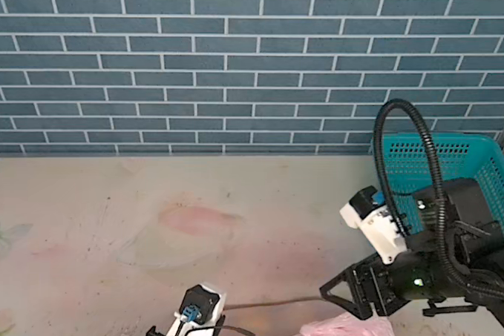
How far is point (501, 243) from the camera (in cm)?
56.3
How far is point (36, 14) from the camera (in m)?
1.008
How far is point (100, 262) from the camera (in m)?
1.070
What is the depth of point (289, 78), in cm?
111.9
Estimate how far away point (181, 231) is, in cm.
111.2
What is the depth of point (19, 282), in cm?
103.0
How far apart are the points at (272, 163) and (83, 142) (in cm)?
43.6
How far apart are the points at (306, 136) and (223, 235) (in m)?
0.319
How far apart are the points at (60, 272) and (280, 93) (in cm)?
57.3
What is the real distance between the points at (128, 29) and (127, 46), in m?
0.038
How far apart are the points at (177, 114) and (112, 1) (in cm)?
28.7
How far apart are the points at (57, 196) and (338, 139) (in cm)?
64.0
